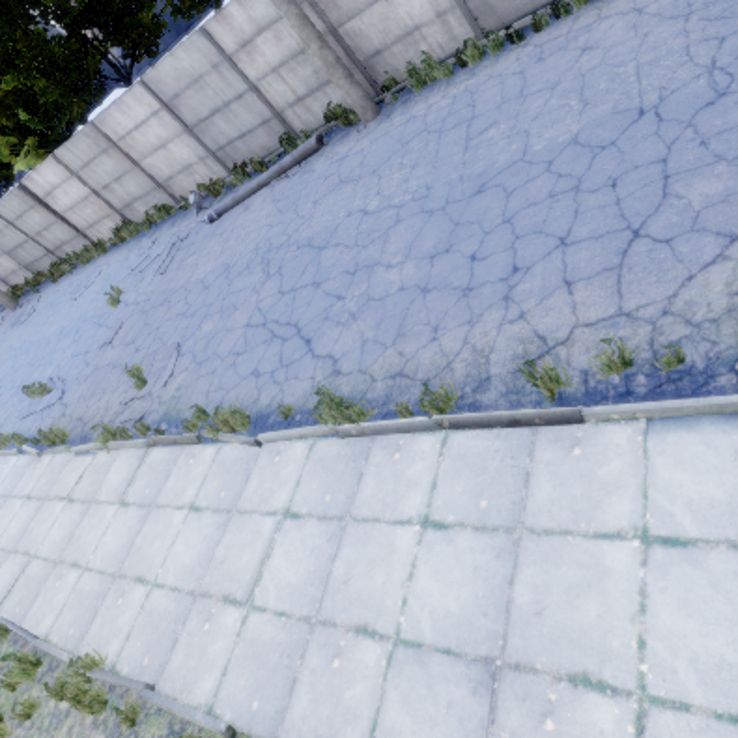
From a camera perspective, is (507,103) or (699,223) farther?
(507,103)

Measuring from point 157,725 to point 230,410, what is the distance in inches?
147

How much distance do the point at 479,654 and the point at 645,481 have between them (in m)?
1.85

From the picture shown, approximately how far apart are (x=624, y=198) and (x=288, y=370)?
203 inches

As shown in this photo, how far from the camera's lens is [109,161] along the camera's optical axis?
62.2 feet

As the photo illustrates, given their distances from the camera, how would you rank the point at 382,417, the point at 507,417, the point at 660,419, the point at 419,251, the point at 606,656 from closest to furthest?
the point at 606,656 → the point at 660,419 → the point at 507,417 → the point at 382,417 → the point at 419,251

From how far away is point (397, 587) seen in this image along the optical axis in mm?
5756

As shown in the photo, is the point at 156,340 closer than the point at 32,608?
No

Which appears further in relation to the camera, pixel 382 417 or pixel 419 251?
pixel 419 251

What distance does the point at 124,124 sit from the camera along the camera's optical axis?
17.2 metres

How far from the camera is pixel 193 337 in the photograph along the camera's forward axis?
12099 mm

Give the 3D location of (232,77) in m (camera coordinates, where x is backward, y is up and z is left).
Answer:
(-14.62, 7.66, 3.58)

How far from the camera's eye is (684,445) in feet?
15.7

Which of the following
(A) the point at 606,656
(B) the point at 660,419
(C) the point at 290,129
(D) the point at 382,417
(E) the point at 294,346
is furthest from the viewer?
(C) the point at 290,129

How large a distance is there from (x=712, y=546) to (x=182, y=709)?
509cm

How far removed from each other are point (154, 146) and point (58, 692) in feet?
49.0

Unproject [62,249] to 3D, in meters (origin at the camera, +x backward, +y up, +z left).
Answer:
(-24.69, 5.20, 13.09)

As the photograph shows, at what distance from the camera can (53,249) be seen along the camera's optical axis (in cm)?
2491

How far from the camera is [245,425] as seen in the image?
8.83 metres

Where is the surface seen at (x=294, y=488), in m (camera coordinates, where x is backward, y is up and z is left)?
(-7.43, -1.37, 0.91)

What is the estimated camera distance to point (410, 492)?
628 cm

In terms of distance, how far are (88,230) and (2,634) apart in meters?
17.3

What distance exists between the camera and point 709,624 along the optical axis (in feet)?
13.6
